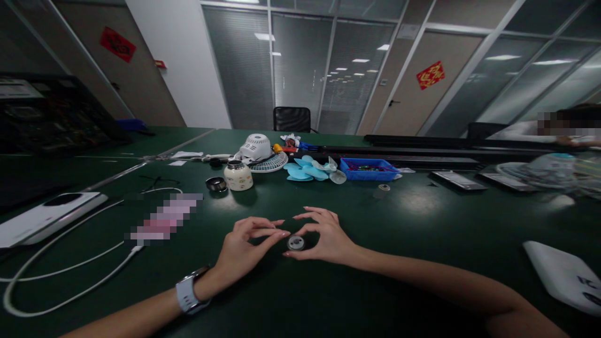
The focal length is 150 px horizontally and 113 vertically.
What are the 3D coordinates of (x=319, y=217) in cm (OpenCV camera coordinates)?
(3.4, 12.4, 29.4)

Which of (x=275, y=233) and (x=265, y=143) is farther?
(x=265, y=143)

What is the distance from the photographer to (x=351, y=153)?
678 millimetres

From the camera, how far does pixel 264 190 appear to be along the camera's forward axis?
48.6 cm

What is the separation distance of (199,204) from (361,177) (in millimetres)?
541

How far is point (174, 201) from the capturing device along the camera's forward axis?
371 millimetres

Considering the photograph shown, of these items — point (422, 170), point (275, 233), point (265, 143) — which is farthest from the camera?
point (422, 170)

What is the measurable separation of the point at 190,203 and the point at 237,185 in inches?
5.14

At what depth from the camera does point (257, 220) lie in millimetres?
238

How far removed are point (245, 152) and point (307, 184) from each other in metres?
0.26

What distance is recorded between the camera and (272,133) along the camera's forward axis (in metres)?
1.57

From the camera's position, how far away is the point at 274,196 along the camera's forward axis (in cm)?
46.1

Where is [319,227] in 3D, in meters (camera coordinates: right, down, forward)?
(0.032, 0.135, 0.266)

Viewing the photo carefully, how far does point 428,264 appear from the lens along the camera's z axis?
24.5 cm

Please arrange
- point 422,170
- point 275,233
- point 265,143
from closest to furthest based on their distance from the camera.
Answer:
point 275,233
point 265,143
point 422,170

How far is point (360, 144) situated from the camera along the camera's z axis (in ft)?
3.26

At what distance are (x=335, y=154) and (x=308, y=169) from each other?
197mm

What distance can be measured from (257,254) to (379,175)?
1.683 feet

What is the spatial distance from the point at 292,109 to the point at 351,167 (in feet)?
4.54

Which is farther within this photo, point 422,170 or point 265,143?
point 422,170

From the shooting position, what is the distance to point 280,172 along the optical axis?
0.58m

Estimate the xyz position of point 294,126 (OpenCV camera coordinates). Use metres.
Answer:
(-0.091, -0.689, 1.728)
